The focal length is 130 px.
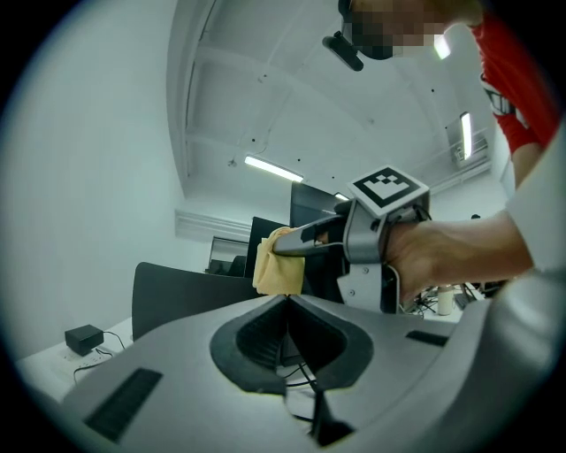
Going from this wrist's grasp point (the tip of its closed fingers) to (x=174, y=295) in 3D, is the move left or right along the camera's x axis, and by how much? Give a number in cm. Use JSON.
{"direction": "left", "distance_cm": 23.7}

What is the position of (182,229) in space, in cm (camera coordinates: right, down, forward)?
(-245.9, 9.2, 277.2)

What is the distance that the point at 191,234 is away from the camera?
2866mm

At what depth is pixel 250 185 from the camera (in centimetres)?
363.7

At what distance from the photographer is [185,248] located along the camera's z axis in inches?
107.03

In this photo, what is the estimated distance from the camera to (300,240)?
15.8cm

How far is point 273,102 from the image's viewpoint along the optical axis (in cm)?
176.3

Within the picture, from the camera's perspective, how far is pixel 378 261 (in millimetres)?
94

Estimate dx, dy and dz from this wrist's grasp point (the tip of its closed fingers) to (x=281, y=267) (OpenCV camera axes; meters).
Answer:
(-0.011, 0.001, 0.059)

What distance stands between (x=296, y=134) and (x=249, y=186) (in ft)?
6.367

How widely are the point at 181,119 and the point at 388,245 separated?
3.023m

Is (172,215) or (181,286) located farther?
(172,215)

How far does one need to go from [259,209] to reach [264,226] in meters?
3.303

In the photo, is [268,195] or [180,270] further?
[268,195]

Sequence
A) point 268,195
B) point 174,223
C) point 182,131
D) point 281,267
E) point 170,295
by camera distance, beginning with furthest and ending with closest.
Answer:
1. point 268,195
2. point 174,223
3. point 182,131
4. point 170,295
5. point 281,267

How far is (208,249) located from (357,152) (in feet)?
13.701

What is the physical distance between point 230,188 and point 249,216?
0.954m

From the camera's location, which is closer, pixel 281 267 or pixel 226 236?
pixel 281 267

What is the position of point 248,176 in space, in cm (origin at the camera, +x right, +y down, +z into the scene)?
(-95.9, -131.0, 334.9)

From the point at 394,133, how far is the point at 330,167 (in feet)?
5.393

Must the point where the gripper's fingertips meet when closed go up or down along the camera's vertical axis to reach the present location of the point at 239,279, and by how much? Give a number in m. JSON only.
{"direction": "down", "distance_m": 0.074}

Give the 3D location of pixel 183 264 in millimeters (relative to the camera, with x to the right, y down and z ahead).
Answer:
(-2342, 893, 2608)

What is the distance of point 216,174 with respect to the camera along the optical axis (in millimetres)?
3224

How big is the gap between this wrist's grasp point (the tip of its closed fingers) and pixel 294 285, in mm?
58

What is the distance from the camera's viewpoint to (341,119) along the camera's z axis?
193.5cm

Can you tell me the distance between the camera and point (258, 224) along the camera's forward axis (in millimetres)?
492

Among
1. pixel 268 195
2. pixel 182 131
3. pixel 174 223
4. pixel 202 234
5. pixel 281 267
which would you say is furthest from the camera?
pixel 268 195
